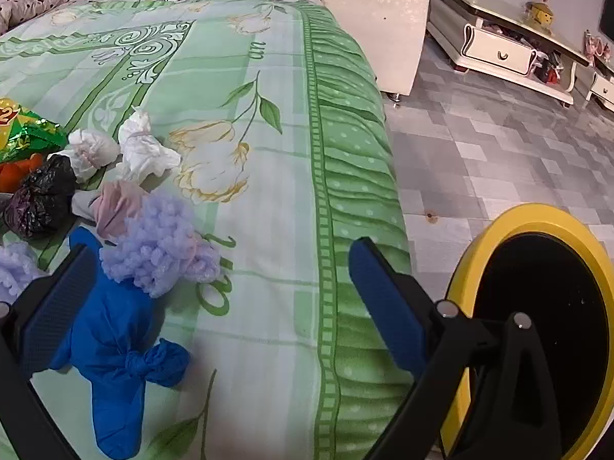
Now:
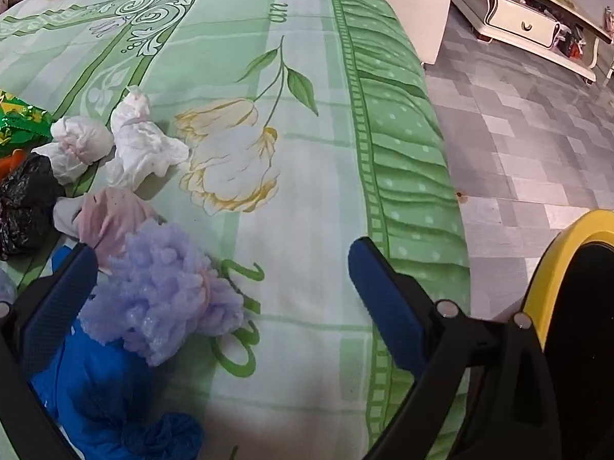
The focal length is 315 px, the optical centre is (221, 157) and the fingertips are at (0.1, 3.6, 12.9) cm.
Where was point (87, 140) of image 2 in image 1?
[98, 148]
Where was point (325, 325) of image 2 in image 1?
[281, 280]
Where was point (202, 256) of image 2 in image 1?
[191, 227]
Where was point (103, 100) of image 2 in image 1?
[108, 119]
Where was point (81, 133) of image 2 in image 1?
[94, 142]
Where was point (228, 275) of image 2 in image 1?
[209, 242]
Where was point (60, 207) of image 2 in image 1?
[78, 196]
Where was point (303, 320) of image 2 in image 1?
[265, 275]
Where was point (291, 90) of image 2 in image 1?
[262, 114]
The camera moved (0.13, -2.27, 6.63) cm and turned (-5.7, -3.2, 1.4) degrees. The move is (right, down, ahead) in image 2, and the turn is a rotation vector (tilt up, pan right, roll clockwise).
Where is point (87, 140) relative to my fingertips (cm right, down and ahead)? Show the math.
Match in image 1: (98, 148)
Lens distortion: small
Without the rotation = (98, 148) rotated by (5.7, 3.2, -1.4) degrees = (117, 120)
Shift in x = 117 − 87 = 30 px
Pixels from centre = 117 − 221 = -104 px
Depth = (focal length × move right − pixels from centre × move ahead) / shift = (315 × 0.13 − (-104) × 6.63) / 30 = (40.95 − (-689.52)) / 30 = 730.47 / 30 = 24.3 cm
Right of the camera ≈ -11.1 cm
Down from the camera ≈ -1.4 cm
Offset = (right, down, depth) − fingertips = (-11.1, -1.4, 24.3) − (0.1, 3.6, 12.9) = (-11.2, -5.0, 11.4) cm
Between the fingers? no
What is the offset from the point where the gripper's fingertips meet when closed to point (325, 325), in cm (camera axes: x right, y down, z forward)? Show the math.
Match in image 1: (281, 280)
Lens distortion: too large to triangulate
Depth by eye ≈ 13.5 cm
Right of the camera ≈ 5.2 cm
Down from the camera ≈ 8.4 cm
Offset = (right, down, depth) − fingertips = (5.2, 8.4, 13.5) − (0.1, 3.6, 12.9) = (5.1, 4.8, 0.6) cm
Between the fingers? no
